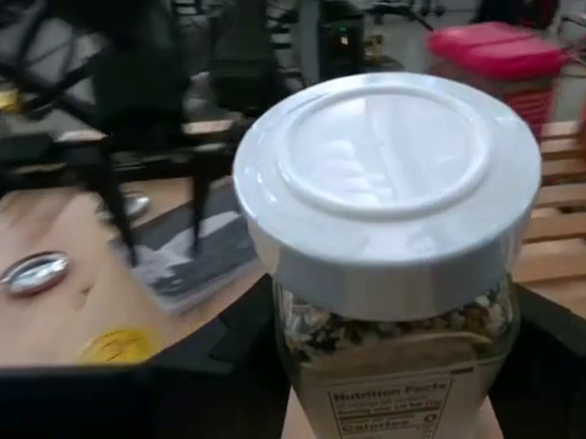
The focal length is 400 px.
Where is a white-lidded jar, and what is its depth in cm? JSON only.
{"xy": [387, 164], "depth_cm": 6.3}
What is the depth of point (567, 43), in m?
3.318
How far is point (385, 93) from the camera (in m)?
0.076
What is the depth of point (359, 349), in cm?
6.7
